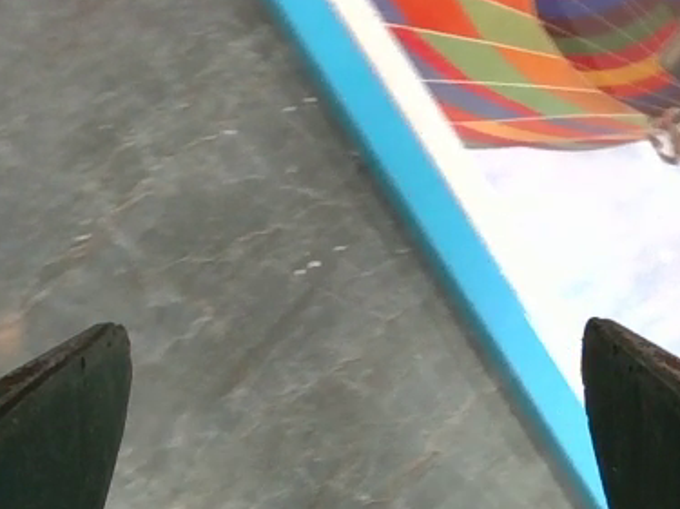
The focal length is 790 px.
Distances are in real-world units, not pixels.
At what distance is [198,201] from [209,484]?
0.404 ft

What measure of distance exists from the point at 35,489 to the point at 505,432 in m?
0.275

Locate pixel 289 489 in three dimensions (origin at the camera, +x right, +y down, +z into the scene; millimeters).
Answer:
(-22, 101, 339)

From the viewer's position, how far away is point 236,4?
37.0 cm

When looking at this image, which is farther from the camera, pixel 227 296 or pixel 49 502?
pixel 227 296

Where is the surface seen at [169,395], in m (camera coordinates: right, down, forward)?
(-0.073, 0.061, 0.340)

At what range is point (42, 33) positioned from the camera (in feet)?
1.176

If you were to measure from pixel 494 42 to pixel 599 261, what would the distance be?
0.114m

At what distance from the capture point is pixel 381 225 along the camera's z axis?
1.185 ft

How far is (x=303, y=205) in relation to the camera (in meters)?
0.359

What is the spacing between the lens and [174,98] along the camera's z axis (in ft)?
1.181

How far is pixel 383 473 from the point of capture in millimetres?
344

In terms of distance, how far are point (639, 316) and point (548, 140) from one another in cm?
9.1

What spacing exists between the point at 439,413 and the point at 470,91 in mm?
149

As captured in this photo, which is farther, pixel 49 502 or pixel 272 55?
pixel 272 55

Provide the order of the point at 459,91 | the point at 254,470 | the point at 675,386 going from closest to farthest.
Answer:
the point at 675,386 → the point at 254,470 → the point at 459,91

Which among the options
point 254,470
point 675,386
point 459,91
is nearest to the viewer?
point 675,386

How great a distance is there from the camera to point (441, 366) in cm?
35.4

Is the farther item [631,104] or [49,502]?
[631,104]

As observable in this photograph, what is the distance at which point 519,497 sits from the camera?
348mm

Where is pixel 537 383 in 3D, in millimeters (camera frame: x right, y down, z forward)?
(87, 56, 341)

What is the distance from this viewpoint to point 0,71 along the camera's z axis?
354 millimetres

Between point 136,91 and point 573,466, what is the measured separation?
25.6 cm
